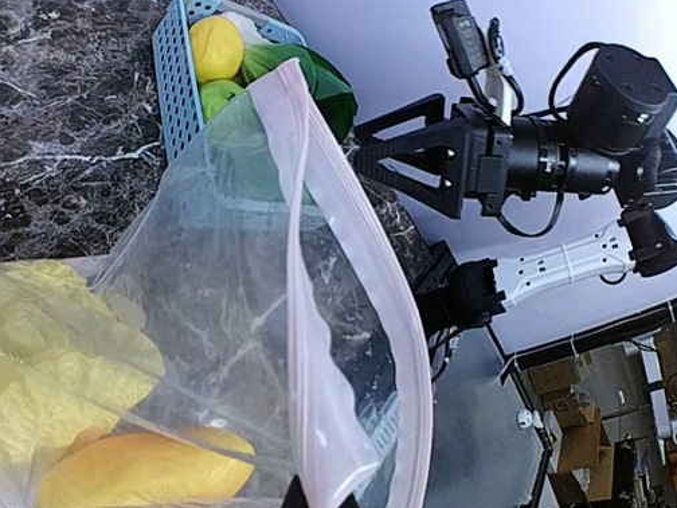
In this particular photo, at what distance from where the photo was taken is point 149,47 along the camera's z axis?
1.627 ft

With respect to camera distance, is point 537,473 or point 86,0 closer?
point 86,0

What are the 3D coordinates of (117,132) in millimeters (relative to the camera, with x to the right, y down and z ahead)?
(-226, -125, 424)

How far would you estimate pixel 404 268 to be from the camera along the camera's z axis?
73.8 centimetres

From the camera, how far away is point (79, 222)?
365 millimetres

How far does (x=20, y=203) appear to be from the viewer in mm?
326

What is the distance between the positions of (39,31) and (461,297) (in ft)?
2.03

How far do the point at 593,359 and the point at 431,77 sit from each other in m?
3.39

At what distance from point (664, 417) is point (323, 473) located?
895 mm

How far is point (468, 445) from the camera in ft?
2.28

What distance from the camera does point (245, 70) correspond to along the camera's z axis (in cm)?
45.7

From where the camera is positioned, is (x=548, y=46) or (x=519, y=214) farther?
(x=519, y=214)

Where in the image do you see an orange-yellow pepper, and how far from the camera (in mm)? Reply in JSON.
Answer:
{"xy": [140, 487], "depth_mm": 172}

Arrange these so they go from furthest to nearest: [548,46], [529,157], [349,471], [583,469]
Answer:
[583,469] > [548,46] > [529,157] > [349,471]

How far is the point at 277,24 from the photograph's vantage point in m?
0.57

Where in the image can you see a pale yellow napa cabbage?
[27,352]

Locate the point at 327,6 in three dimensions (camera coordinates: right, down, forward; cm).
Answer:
(-1.6, -47.1, 79.1)

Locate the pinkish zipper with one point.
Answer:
(294,312)

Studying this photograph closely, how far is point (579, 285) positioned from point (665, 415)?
0.31 m

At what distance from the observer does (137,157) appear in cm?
43.5
